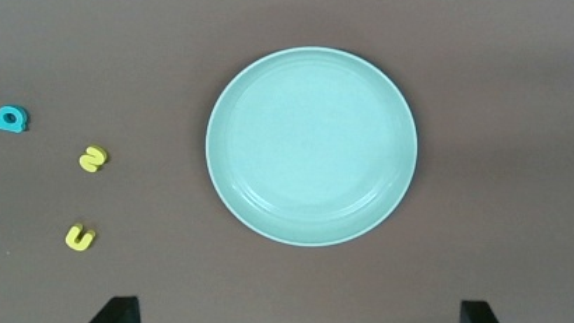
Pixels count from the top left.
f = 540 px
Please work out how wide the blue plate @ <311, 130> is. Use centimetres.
19.7 centimetres
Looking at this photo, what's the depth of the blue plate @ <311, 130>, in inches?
20.7 inches
